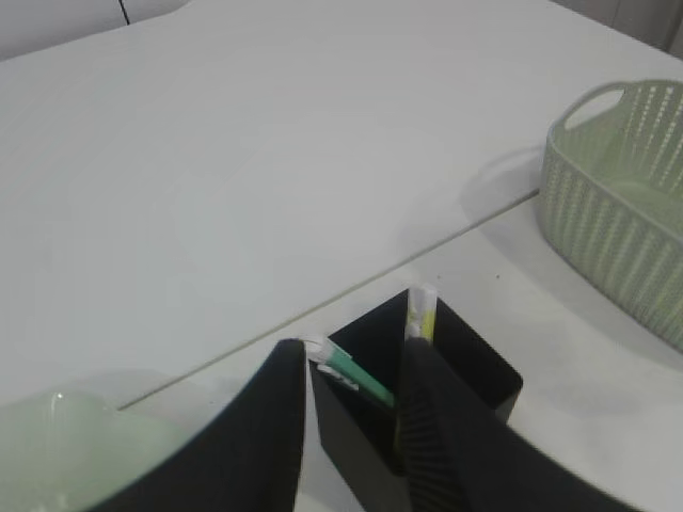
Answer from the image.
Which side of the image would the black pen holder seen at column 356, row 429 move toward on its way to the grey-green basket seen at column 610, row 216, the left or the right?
right
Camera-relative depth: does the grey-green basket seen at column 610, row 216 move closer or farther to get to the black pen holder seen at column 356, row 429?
closer
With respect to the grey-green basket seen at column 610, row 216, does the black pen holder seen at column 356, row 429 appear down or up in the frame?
down
